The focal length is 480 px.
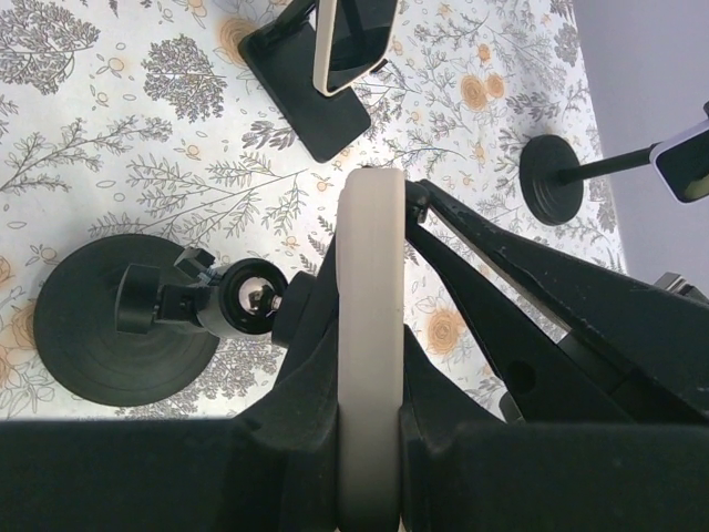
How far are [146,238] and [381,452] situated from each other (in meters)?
0.291

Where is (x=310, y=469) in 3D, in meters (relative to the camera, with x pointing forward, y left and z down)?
(0.057, 0.005, 0.024)

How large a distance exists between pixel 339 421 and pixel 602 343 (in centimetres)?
6.5

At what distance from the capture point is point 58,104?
0.312 m

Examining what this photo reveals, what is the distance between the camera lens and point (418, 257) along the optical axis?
463 millimetres

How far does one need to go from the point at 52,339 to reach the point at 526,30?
0.598 m

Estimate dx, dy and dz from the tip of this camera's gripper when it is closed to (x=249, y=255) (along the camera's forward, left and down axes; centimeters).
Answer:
(22.4, 8.6, -2.8)

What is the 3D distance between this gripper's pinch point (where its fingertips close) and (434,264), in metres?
0.029

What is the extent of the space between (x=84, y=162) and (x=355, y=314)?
0.299 metres

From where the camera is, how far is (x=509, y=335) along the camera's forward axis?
0.126m

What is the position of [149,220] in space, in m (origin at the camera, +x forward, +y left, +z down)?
(0.336, 0.141, -0.032)

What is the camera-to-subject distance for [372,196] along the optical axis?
9.0cm

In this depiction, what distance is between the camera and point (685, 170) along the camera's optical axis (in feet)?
1.374

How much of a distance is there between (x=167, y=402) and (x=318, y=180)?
0.686 feet

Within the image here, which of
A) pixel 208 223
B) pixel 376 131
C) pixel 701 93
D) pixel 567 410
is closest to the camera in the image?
pixel 567 410

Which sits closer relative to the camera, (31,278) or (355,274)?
(355,274)

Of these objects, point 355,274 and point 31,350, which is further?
point 31,350

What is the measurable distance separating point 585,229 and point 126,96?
556mm

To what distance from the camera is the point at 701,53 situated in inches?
23.57

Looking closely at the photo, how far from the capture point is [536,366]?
0.382 ft

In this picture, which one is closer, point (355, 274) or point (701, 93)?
point (355, 274)

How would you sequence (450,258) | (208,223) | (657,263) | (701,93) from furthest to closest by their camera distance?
(657,263)
(701,93)
(208,223)
(450,258)

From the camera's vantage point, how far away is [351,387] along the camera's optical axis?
0.085m

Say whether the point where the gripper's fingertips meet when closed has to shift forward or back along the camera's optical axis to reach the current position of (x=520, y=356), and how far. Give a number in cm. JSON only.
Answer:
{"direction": "back", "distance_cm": 2.8}

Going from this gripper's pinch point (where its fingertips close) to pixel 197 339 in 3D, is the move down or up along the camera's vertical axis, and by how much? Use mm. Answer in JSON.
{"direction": "down", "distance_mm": 32}

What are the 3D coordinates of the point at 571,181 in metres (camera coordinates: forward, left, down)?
(0.564, -0.264, -0.103)

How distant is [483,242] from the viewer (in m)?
0.140
